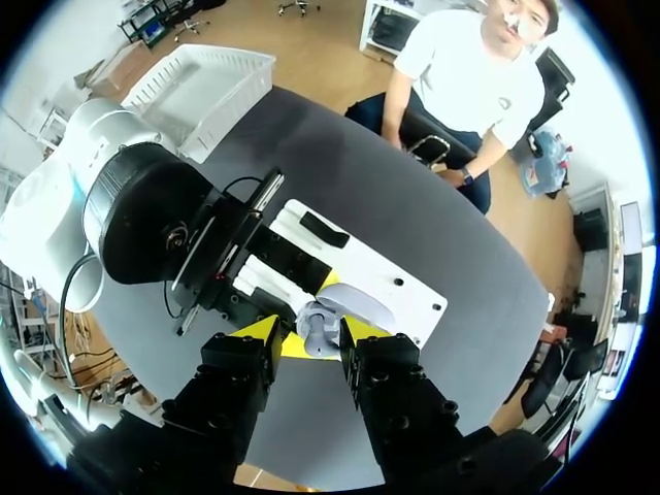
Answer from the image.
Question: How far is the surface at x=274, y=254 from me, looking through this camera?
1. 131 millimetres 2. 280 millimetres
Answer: 1.

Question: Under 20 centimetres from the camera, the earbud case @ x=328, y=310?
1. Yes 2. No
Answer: 1.

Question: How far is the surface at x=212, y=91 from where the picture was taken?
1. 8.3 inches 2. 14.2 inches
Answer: 2.

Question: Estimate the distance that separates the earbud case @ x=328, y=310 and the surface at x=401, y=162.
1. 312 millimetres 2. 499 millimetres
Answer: 1.

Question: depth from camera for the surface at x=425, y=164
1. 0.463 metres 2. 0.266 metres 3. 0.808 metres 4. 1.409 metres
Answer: 3.

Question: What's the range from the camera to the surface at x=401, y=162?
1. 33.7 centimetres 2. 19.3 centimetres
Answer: 1.

